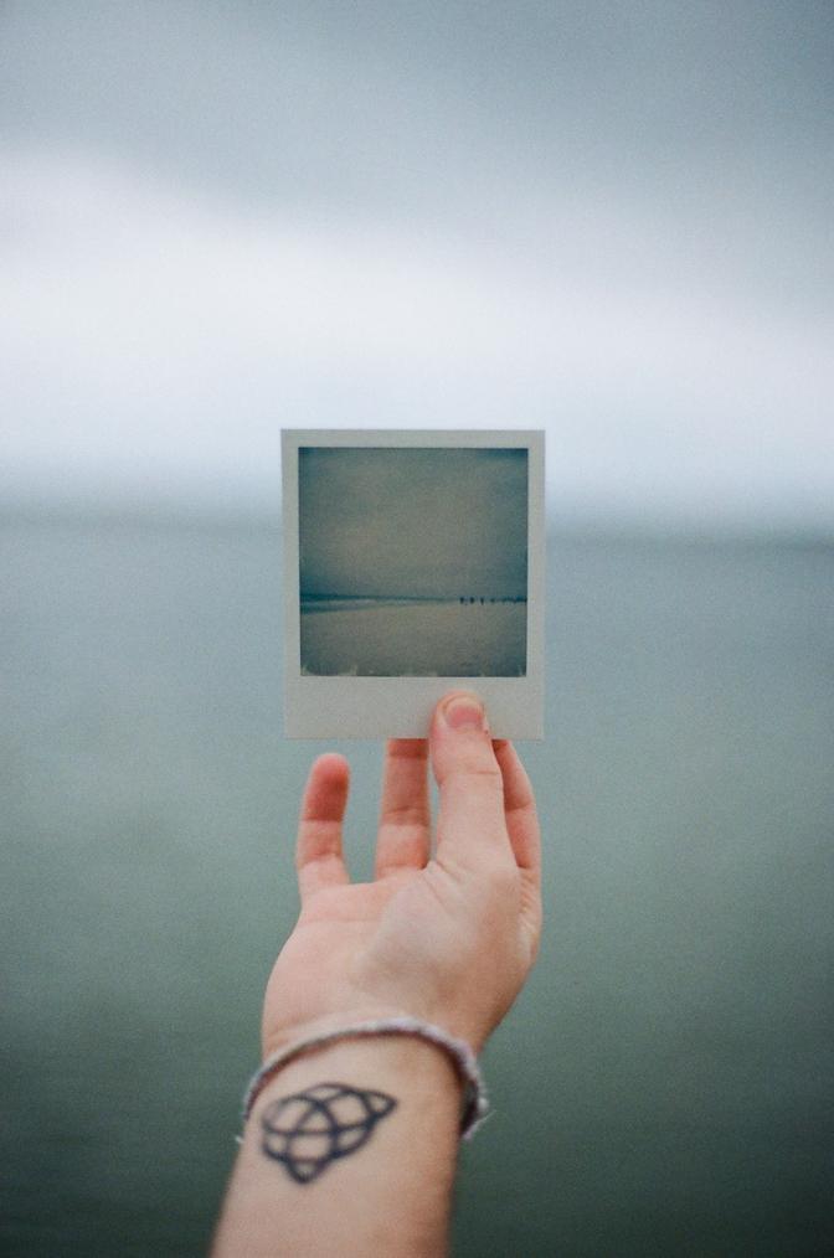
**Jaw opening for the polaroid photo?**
About 0.089m

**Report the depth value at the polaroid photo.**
About 0.329m

